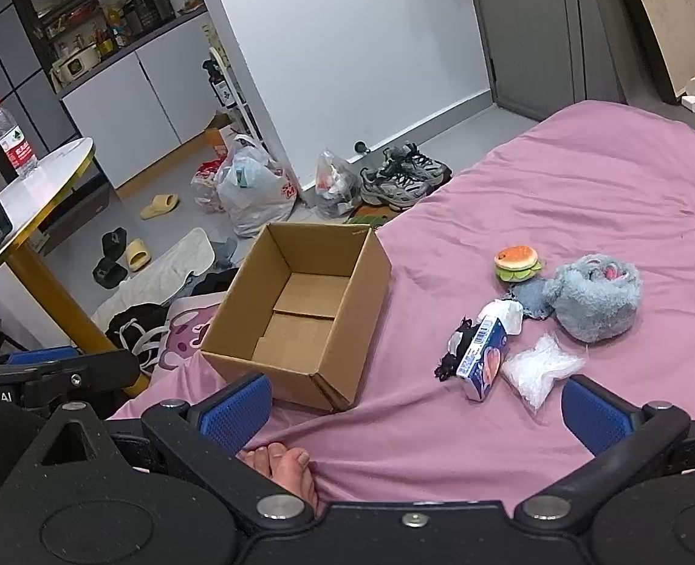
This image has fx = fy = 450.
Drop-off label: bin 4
**Can you tell how far the burger plush at column 517, row 262 is from the camera? A rough figure will do.**
0.5 meters

**Need to know if the grey-blue fluffy plush at column 596, row 298 is further from the camera than the round table at column 48, row 179.**
no

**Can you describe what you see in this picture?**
I see a bed with a pink sheet holding an open cardboard box and a few small items, with shoes, plastic bags and a table on the floor around it.

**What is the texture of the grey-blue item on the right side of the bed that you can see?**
Soft and fluffy

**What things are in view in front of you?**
Cardboard box, toy burger, fluffy grey-blue item, small carton, plastic wrapper, shoes, bags, table

**Work out how far the point at column 523, row 411 is from the camera's viewpoint. A rough figure will do.**
0.4 meters

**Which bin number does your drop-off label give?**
Bin 4

